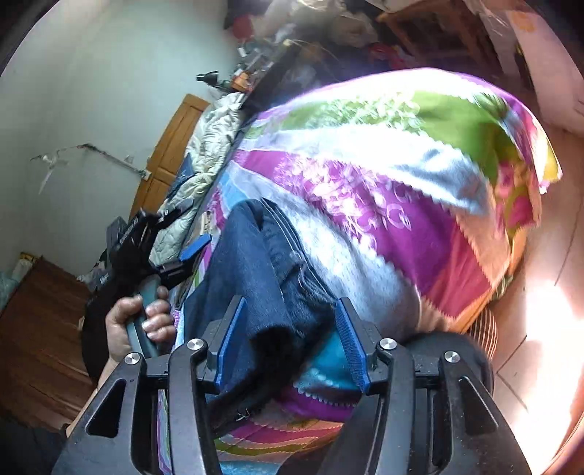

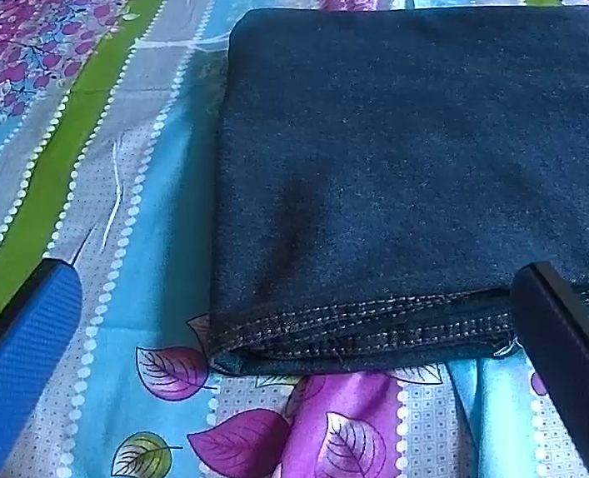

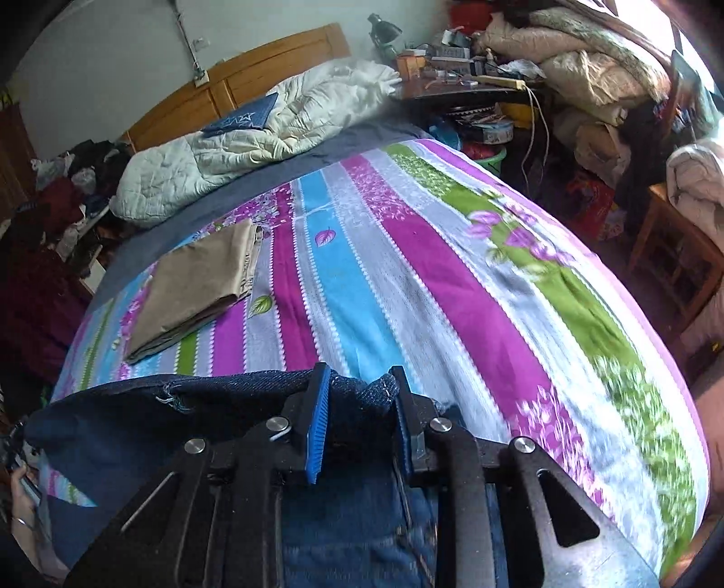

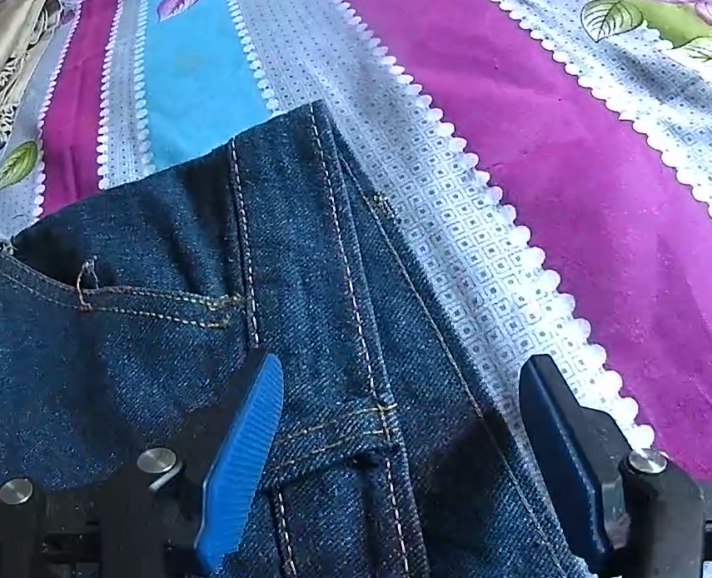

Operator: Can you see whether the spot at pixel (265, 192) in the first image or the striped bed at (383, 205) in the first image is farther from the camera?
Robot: The spot at pixel (265, 192) in the first image
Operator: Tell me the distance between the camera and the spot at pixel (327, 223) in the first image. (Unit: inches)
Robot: 8.6in
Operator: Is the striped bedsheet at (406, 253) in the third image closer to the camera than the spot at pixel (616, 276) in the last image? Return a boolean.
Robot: False
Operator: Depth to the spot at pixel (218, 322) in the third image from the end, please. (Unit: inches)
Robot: 10.6in
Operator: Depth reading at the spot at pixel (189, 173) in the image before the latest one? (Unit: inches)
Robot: 36.0in
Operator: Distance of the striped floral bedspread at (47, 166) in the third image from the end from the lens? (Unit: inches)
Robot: 15.3in
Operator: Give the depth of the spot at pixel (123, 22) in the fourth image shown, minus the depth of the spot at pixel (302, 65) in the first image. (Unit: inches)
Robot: -29.7in
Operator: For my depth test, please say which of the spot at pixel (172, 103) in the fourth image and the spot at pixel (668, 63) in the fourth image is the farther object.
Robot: The spot at pixel (172, 103) in the fourth image
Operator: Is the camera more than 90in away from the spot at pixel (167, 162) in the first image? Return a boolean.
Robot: False
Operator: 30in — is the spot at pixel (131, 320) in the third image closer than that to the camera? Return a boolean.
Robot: True
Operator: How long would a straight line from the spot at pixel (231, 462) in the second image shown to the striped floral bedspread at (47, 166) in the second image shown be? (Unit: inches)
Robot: 11.1in
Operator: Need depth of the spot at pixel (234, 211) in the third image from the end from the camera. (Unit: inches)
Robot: 12.2in
